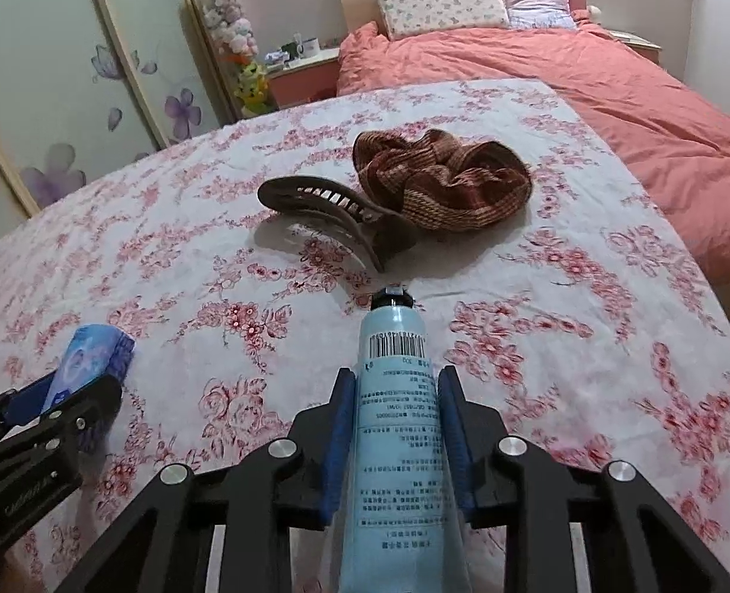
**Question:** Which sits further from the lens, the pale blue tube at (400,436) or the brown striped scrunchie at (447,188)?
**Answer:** the brown striped scrunchie

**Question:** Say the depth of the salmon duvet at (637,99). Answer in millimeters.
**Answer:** ~779 mm

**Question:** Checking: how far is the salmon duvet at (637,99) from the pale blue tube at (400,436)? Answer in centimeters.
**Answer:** ~125.3 cm

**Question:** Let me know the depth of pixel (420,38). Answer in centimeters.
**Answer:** ~142.0 cm

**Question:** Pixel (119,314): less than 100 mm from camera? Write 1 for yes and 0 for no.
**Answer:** 0

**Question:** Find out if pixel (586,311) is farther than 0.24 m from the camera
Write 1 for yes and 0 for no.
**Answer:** 0

